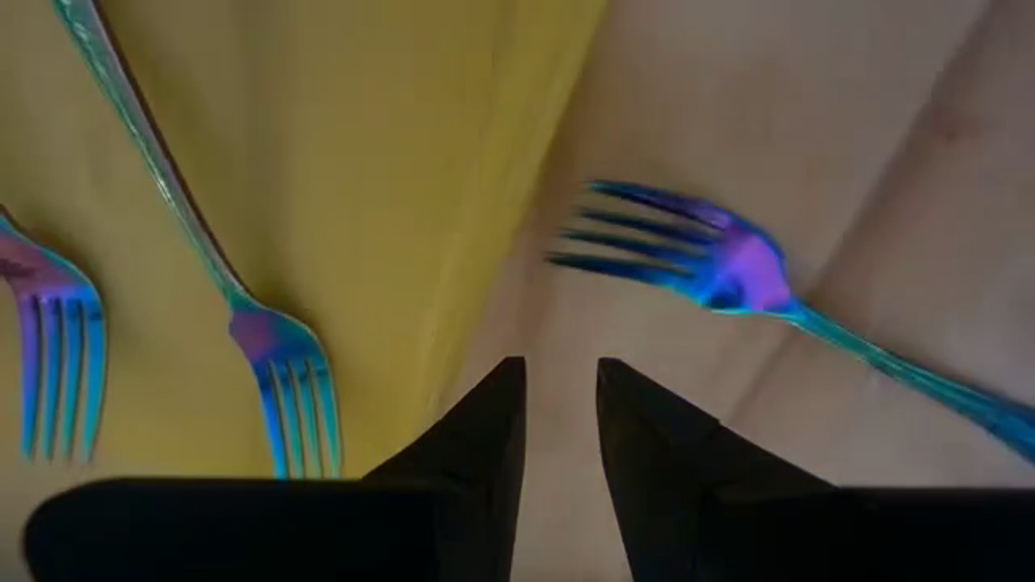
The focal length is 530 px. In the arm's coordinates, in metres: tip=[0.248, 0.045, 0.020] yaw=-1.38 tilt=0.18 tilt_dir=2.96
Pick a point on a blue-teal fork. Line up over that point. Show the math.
Blue-teal fork: pixel (282, 348)
Going straight down, the gripper lands at: (568, 300)
Offset right in the image ≈ -0.080 m
Offset up in the image ≈ -0.015 m
Image right, in the arm's axes = (cos(yaw), sin(yaw)) = (cos(-1.38), sin(-1.38)) = (0.190, -0.982)
Image up, in the arm's axes = (-sin(yaw), cos(yaw)) = (0.982, 0.190)
Move = offset right · image right + offset up · image up = -0.080 · (0.190, -0.982) + (-0.015) · (0.982, 0.190) = (-0.030, 0.076) m
New position = tip + move = (0.248, 0.045) + (-0.030, 0.076) = (0.218, 0.121) m
Length of the move = √((-0.030)² + 0.076²) = 0.082 m
Lined up before the move (within 0.02 m)? 0.082 ≥ 0.02, so no
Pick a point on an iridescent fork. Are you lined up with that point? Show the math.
Iridescent fork: pixel (55, 291)
Going straight down, the gripper lands at: (568, 300)
Offset right in the image ≈ -0.138 m
Offset up in the image ≈ 0.003 m
Image right, in the arm's axes = (cos(yaw), sin(yaw)) = (cos(-1.38), sin(-1.38)) = (0.190, -0.982)
Image up, in the arm's axes = (-sin(yaw), cos(yaw)) = (0.982, 0.190)
Move = offset right · image right + offset up · image up = -0.138 · (0.190, -0.982) + 0.003 · (0.982, 0.190) = (-0.023, 0.136) m
New position = tip + move = (0.248, 0.045) + (-0.023, 0.136) = (0.225, 0.181) m
Length of the move = √((-0.023)² + 0.136²) = 0.138 m
Lined up (within 0.02 m)? 0.138 ≥ 0.02, so no
